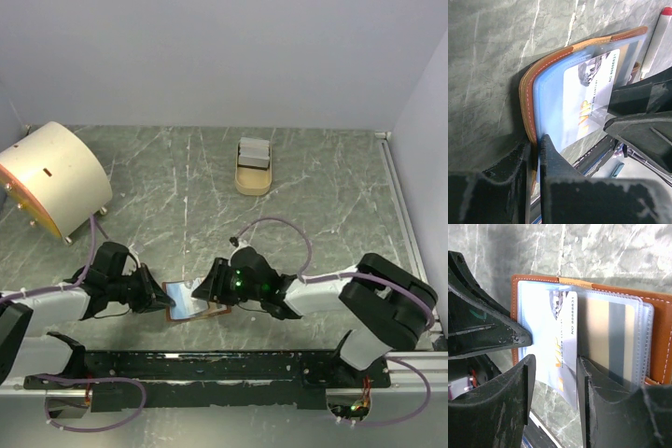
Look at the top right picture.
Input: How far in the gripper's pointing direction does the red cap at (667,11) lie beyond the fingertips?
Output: 6.9 in from the fingertips.
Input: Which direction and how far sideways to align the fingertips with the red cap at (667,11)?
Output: Probably 6.1 in right.
